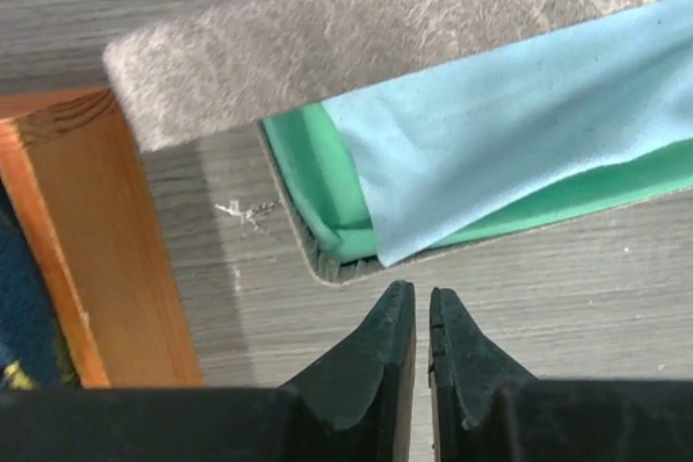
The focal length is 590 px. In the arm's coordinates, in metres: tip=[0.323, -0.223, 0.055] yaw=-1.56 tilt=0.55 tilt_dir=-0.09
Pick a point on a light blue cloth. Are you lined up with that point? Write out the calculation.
Light blue cloth: at (551, 108)
Spot straight below the gripper: (413, 252)
Offset right in the image ≈ 0.037 m
Offset up in the image ≈ 0.045 m
Image right, in the arm's axes = (cos(yaw), sin(yaw)) = (cos(-1.56), sin(-1.56)) = (0.011, -1.000)
Image up, in the arm's axes = (-sin(yaw), cos(yaw)) = (1.000, 0.011)
Move = offset right × image right + offset up × image up = 0.037 × (0.011, -1.000) + 0.045 × (1.000, 0.011) = (0.045, -0.037) m
Target = tip + move = (0.323, -0.223) + (0.045, -0.037) = (0.368, -0.260) m
Length of the move = √(0.045² + (-0.037)²) = 0.058 m
Lined up (within 0.02 m)? 0.058 ≥ 0.02, so no
